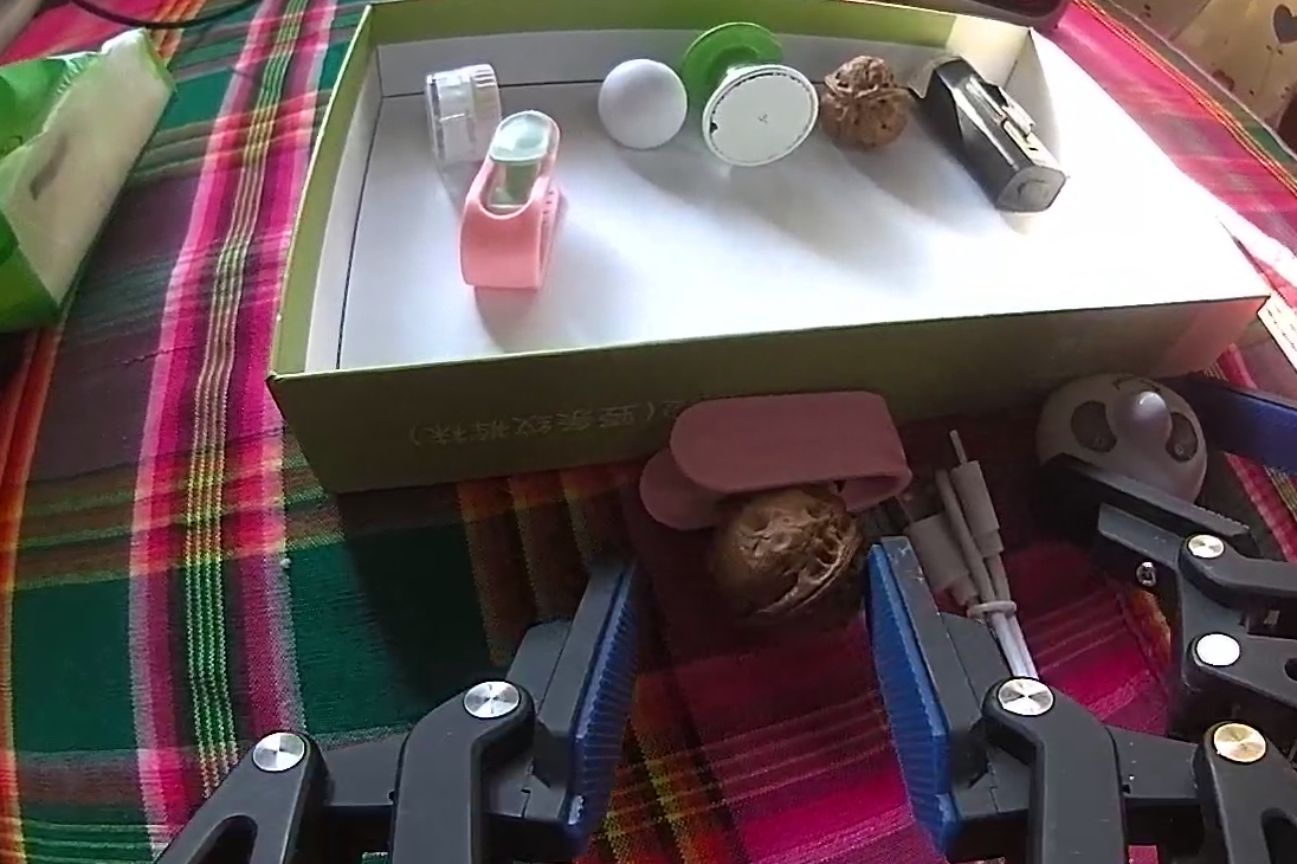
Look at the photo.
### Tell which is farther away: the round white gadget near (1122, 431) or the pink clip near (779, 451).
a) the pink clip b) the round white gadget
b) the round white gadget

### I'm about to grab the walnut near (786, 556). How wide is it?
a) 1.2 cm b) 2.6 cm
b) 2.6 cm

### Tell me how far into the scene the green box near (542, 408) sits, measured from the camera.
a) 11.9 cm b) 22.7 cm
a) 11.9 cm

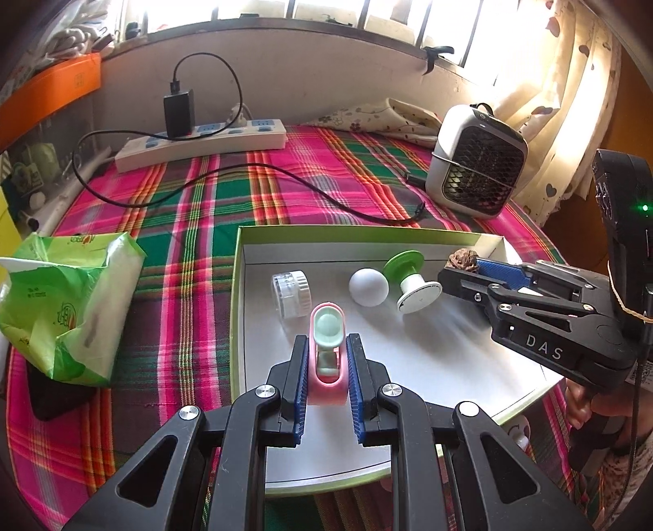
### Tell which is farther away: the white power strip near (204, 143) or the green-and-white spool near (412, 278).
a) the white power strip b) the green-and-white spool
a) the white power strip

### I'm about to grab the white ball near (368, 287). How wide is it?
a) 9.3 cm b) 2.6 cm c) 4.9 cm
b) 2.6 cm

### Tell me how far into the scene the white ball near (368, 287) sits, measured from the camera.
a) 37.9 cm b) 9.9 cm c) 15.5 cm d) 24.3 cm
c) 15.5 cm

